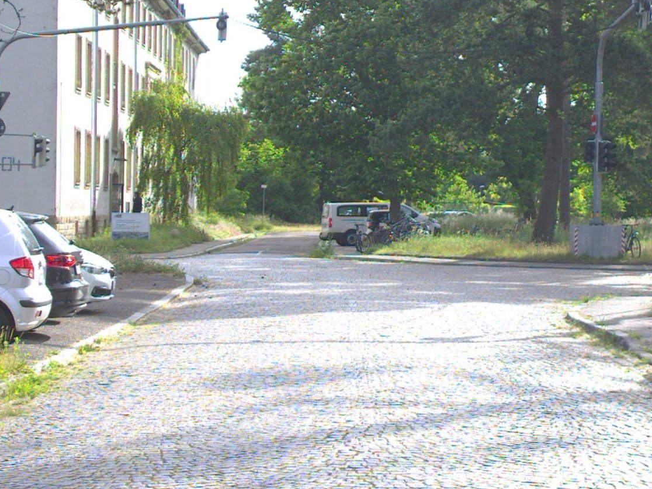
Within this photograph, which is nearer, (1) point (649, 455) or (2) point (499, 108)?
(1) point (649, 455)

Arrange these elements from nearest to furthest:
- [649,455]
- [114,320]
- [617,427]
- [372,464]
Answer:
1. [372,464]
2. [649,455]
3. [617,427]
4. [114,320]

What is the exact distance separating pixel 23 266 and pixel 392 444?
7475 millimetres

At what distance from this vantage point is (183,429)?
1393 centimetres

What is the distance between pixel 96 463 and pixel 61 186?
57239 mm

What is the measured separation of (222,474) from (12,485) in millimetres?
1186

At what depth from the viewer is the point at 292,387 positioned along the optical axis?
56.5 ft

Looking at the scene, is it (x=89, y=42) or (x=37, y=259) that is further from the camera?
(x=89, y=42)

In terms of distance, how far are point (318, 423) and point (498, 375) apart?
4990 millimetres

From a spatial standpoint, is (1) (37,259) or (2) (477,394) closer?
(2) (477,394)

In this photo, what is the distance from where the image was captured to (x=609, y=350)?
2350cm

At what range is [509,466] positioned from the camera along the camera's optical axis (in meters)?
12.1

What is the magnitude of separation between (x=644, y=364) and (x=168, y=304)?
12.7m

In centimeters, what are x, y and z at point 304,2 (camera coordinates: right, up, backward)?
(-81, 916, -7597)

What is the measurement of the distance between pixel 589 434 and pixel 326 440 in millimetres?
2093

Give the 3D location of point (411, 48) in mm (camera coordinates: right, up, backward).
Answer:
(3165, 7245, -74362)

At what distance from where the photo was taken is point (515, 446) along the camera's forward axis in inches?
519

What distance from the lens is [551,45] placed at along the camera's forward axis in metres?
62.3

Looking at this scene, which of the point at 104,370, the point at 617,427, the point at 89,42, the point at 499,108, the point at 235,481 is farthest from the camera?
the point at 89,42

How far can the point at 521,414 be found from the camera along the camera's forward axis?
1532cm

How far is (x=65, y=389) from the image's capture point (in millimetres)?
17330

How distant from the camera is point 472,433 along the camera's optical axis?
13.8 meters

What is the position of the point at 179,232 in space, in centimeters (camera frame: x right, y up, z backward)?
(-558, 46, -7625)
